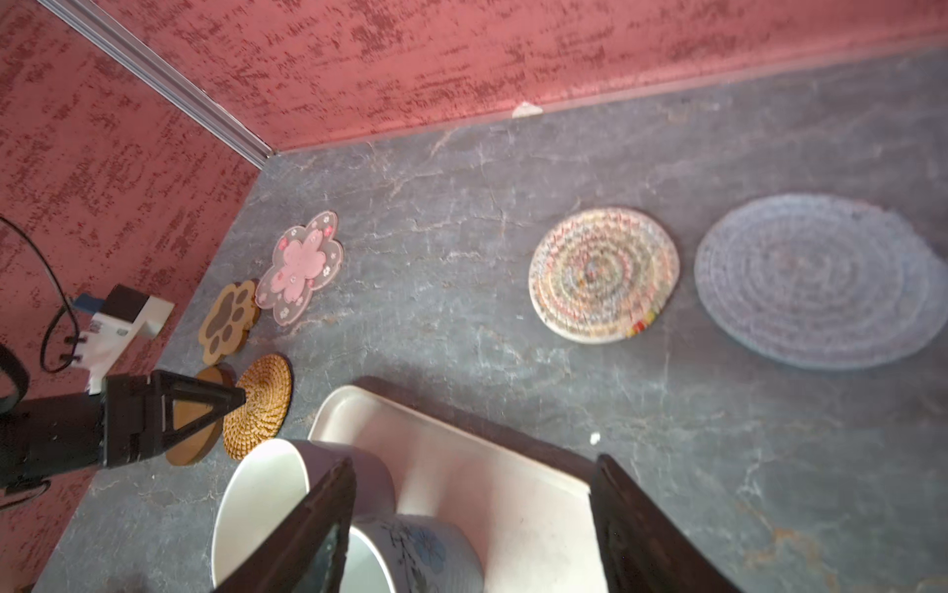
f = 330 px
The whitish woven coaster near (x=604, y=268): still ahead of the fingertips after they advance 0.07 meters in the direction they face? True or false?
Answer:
true
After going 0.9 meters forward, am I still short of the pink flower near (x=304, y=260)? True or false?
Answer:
false
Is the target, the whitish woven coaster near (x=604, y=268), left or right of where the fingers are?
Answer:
right
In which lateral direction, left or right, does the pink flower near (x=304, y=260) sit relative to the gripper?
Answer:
left
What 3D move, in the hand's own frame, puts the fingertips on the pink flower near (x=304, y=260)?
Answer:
left: 0.215 meters, then down: 0.084 meters, then forward: 0.356 meters
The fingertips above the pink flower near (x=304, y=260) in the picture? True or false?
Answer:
false
